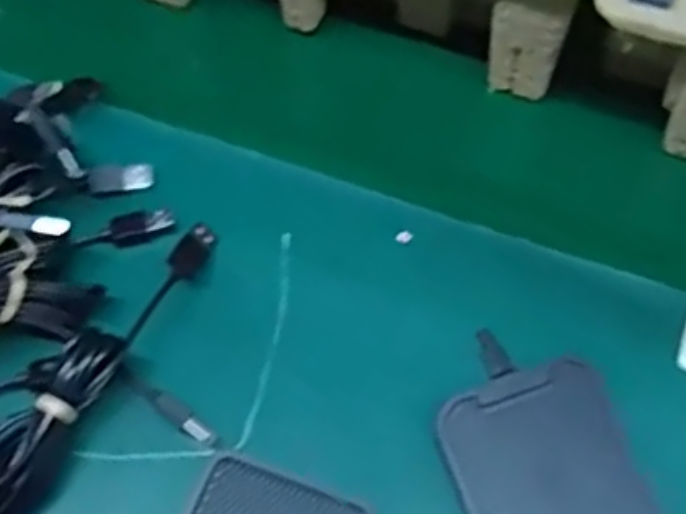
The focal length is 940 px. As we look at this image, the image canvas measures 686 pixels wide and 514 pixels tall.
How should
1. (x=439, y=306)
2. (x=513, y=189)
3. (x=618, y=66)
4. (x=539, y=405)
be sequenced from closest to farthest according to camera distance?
(x=539, y=405)
(x=439, y=306)
(x=618, y=66)
(x=513, y=189)

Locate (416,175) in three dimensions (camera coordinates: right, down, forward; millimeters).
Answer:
(50, -55, 639)

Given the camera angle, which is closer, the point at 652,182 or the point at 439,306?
the point at 439,306

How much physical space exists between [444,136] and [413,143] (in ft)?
0.084

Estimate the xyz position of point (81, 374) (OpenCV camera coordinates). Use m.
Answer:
(-0.111, 0.049, 0.419)

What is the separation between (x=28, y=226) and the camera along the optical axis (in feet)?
1.463

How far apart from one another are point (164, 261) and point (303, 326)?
7.3cm

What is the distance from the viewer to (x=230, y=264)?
470 mm

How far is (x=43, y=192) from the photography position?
0.463 metres

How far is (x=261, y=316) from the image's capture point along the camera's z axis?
0.460 metres

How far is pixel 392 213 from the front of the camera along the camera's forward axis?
1.587 feet

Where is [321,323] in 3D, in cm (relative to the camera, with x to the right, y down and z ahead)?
(-1.0, 3.2, 46.2)

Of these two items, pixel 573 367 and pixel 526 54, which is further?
pixel 526 54

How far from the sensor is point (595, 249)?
56.4cm

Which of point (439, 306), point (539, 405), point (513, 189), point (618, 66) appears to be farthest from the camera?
point (513, 189)

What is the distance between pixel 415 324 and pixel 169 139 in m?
0.167

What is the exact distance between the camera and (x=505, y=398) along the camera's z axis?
422 millimetres

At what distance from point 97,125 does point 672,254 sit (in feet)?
1.073

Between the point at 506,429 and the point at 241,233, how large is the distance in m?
0.163

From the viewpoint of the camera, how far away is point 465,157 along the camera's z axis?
1.990ft

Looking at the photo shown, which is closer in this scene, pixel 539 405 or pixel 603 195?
pixel 539 405

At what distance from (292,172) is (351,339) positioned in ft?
0.316

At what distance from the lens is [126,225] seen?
1.585 feet
